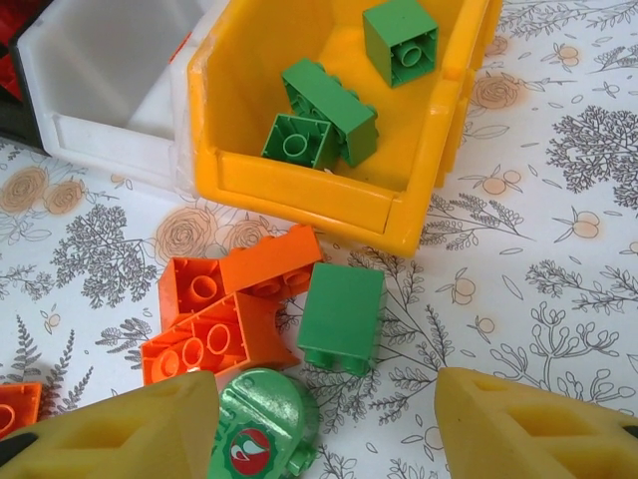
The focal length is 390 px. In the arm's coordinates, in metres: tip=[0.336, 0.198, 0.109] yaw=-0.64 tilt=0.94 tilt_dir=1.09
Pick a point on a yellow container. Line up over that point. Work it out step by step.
Yellow container: pixel (300, 191)
Spot straight below the gripper: (368, 412)
Gap right in the image ~ -0.021 m
Gap up in the image ~ 0.095 m
Image right, in the arm's axes = (cos(yaw), sin(yaw)) = (cos(-0.64), sin(-0.64)) = (0.802, -0.597)
Image up, in the arm's axes = (-sin(yaw), cos(yaw)) = (0.597, 0.802)
Move = gap right * image right + gap up * image up = -0.021 * (0.802, -0.597) + 0.095 * (0.597, 0.802) = (0.040, 0.089) m
Target = tip + move = (0.336, 0.198) + (0.040, 0.089) = (0.376, 0.287) m
Length of the move = sqrt(0.040**2 + 0.089**2) = 0.098 m
Lined up before moving (within 0.02 m)? 0.098 >= 0.02, so no
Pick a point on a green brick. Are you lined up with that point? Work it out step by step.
Green brick: pixel (344, 314)
Spot straight below the gripper: (368, 412)
Gap right in the image ~ -0.005 m
Gap up in the image ~ 0.036 m
Image right, in the arm's axes = (cos(yaw), sin(yaw)) = (cos(-0.64), sin(-0.64)) = (0.802, -0.597)
Image up, in the arm's axes = (-sin(yaw), cos(yaw)) = (0.597, 0.802)
Move = gap right * image right + gap up * image up = -0.005 * (0.802, -0.597) + 0.036 * (0.597, 0.802) = (0.017, 0.032) m
Target = tip + move = (0.336, 0.198) + (0.017, 0.032) = (0.353, 0.230) m
Length of the move = sqrt(0.017**2 + 0.032**2) = 0.036 m
Lined up (within 0.02 m)? 0.036 >= 0.02, so no
